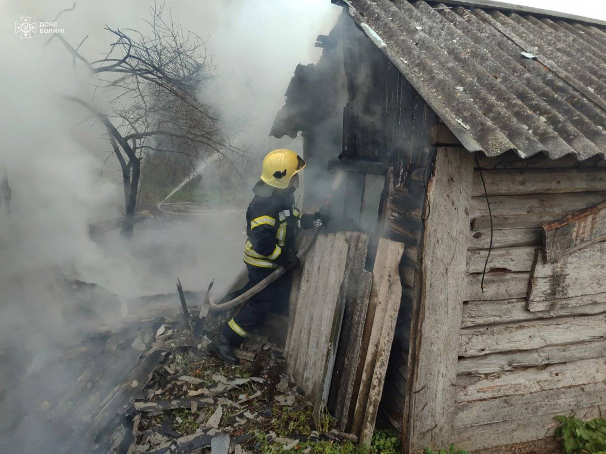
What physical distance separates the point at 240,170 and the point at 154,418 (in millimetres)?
12341

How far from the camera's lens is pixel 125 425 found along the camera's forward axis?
3611 millimetres

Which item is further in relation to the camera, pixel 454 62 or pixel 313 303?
pixel 313 303

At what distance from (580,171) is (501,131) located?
47.8 inches

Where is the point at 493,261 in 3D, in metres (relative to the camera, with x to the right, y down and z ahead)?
(1.60, 0.29, 3.26)

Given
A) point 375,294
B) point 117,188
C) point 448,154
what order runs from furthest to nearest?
point 117,188 → point 375,294 → point 448,154

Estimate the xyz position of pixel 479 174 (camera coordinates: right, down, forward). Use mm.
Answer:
(1405, -418, 3086)

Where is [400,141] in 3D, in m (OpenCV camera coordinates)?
(0.88, -0.77, 3.48)

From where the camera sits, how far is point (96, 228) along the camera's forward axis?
25.7 ft

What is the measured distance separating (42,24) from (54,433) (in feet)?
24.7

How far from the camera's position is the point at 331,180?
6023 millimetres

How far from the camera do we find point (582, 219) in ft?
11.1

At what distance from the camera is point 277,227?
14.4ft

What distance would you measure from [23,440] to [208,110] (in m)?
6.71

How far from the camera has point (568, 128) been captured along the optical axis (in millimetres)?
2762

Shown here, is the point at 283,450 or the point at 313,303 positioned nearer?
the point at 283,450

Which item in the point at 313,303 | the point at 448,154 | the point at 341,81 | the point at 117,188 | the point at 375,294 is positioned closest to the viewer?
the point at 448,154

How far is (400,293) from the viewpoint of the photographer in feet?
11.1

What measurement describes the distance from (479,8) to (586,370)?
13.2 feet

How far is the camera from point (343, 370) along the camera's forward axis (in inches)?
145

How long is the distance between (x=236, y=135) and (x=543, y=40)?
20.9 feet

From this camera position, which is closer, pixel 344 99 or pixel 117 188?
pixel 344 99

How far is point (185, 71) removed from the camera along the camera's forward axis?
8.11m
